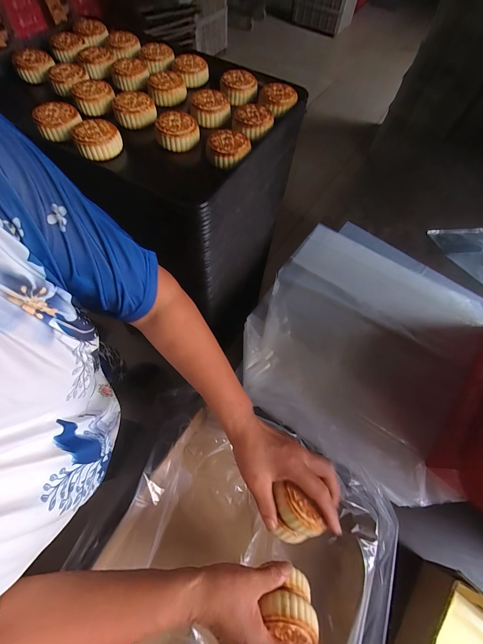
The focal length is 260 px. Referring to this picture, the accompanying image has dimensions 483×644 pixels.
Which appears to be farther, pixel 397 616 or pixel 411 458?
pixel 411 458

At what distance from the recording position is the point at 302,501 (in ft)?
0.992

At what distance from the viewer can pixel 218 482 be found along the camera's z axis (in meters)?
0.480

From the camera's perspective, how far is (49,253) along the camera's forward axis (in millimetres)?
217

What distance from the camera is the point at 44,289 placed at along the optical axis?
0.718 feet

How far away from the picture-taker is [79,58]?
574 millimetres

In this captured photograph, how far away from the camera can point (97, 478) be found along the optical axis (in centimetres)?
34.0

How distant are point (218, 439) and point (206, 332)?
0.252 meters

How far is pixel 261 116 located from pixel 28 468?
590mm

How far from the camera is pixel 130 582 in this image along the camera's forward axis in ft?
0.963

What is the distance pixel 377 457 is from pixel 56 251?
612mm

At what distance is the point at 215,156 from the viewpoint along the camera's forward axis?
0.429 metres

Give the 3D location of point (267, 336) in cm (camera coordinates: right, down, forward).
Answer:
(6.1, 3.5, 61.6)

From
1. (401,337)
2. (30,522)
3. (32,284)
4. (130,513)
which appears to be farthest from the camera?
(401,337)

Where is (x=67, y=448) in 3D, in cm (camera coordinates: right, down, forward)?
(-19.2, 13.9, 28.4)

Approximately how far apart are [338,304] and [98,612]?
0.653 m

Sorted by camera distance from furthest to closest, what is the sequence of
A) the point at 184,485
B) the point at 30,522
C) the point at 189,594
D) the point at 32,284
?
the point at 184,485 → the point at 189,594 → the point at 30,522 → the point at 32,284

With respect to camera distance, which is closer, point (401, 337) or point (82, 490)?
point (82, 490)

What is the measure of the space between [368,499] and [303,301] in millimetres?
422

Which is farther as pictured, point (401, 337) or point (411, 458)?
point (401, 337)

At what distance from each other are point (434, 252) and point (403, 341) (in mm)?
352

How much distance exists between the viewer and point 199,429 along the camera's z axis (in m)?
0.481

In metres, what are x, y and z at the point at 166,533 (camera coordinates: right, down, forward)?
(-0.130, 0.364, 0.445)
